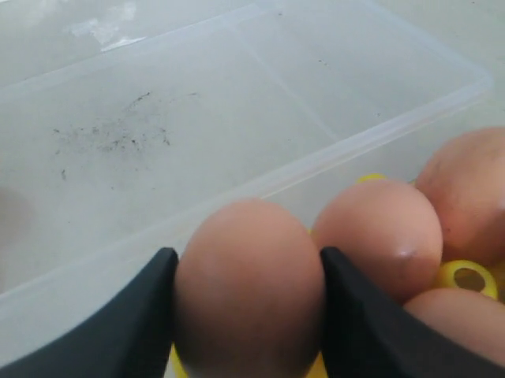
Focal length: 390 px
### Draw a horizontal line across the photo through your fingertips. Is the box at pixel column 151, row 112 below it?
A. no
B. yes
A.

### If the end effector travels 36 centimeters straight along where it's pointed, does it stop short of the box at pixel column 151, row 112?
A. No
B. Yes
A.

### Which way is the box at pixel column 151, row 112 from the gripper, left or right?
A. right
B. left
B.

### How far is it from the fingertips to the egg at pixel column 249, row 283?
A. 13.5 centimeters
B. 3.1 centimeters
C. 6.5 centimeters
B.

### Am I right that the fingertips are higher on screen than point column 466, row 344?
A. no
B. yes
B.

